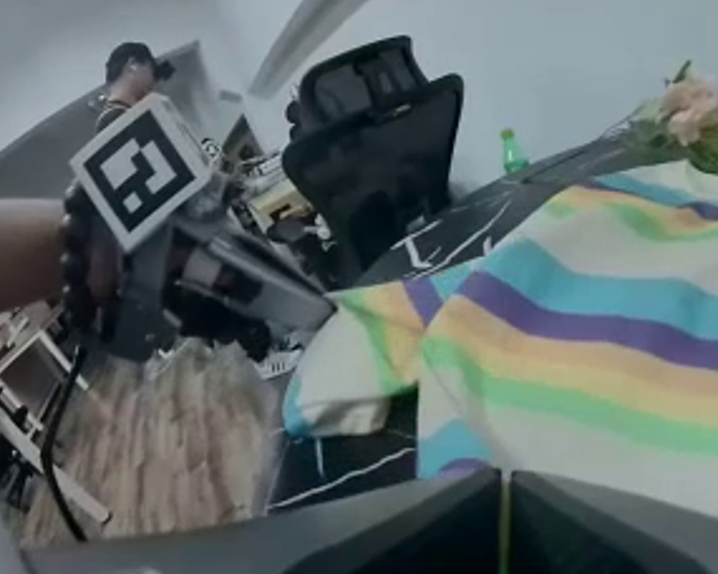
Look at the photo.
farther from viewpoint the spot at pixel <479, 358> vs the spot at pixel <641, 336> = spot at pixel <479, 358>
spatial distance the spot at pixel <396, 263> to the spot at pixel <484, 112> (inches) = 40.6
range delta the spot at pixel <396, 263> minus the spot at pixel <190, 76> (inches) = -131.5
